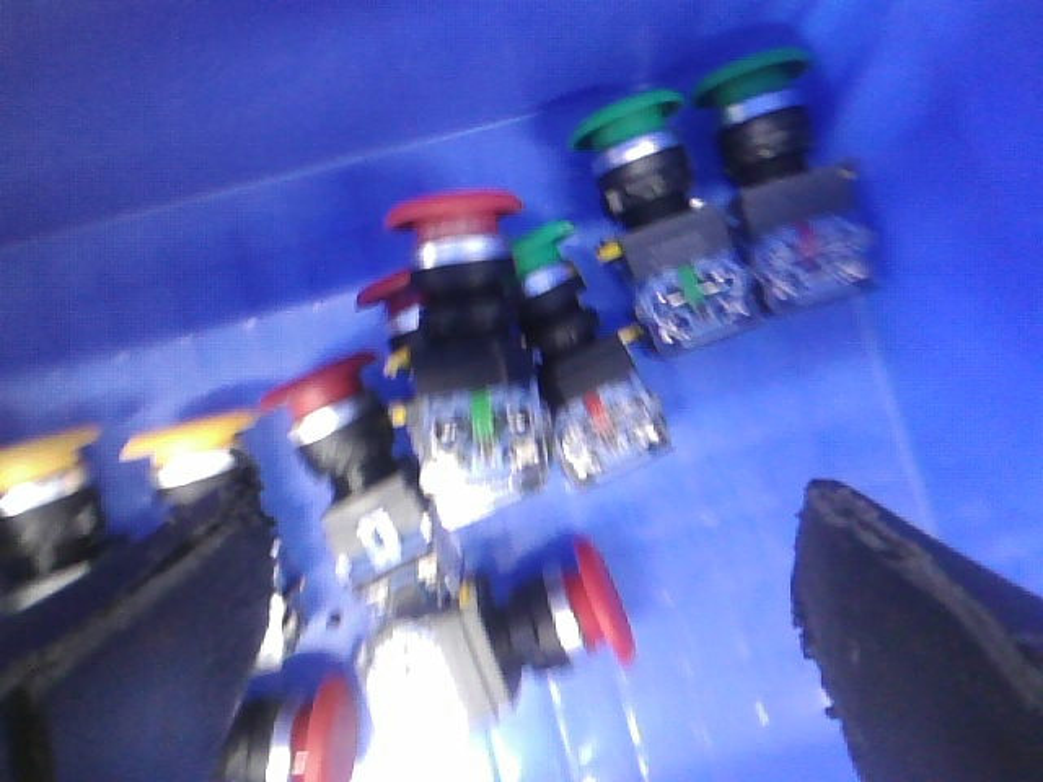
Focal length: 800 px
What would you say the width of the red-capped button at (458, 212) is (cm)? Somewhere near 1 cm.
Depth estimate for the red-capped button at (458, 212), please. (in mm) The red-capped button at (458, 212) sits about 205 mm away.
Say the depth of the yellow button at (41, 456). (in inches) Maybe 9 in.
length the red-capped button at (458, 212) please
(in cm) 4 cm, roughly.
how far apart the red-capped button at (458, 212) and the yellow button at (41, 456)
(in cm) The distance is about 14 cm.
